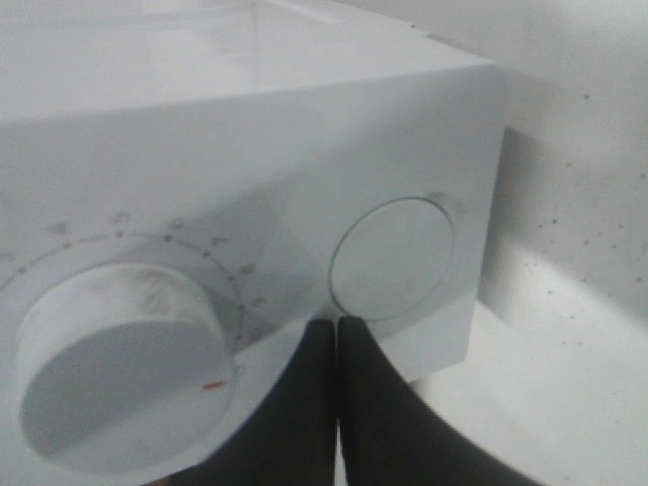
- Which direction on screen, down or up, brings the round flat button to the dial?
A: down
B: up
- A
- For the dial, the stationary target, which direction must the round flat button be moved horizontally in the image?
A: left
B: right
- A
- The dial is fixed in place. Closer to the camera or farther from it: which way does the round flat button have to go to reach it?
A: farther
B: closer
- B
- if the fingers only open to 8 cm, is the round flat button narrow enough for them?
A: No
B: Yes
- B
